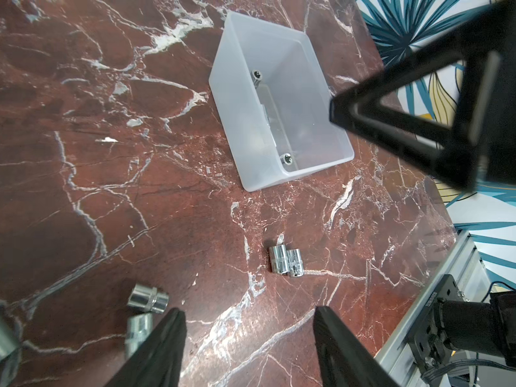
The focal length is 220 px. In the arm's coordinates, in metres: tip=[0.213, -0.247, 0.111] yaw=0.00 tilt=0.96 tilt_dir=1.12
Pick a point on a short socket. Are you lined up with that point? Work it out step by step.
Short socket: at (150, 300)
Going straight down, the gripper lands at: (182, 299)
Gap right in the picture ≈ -0.027 m
Gap up in the picture ≈ 0.001 m
Picture right, in the arm's axes = (cos(yaw), sin(yaw)) = (cos(0.00), sin(0.00)) = (1.000, 0.000)
Picture up, in the arm's axes = (-sin(yaw), cos(yaw)) = (0.000, 1.000)
Move = gap right × picture right + gap up × picture up = -0.027 × (1.000, 0.000) + 0.001 × (0.000, 1.000) = (-0.027, 0.001) m
Target = tip + move = (0.213, -0.247) + (-0.027, 0.001) = (0.186, -0.246) m
Length of the move = √((-0.027)² + 0.001²) = 0.027 m
Lined up (within 0.02 m)? 0.027 ≥ 0.02, so no
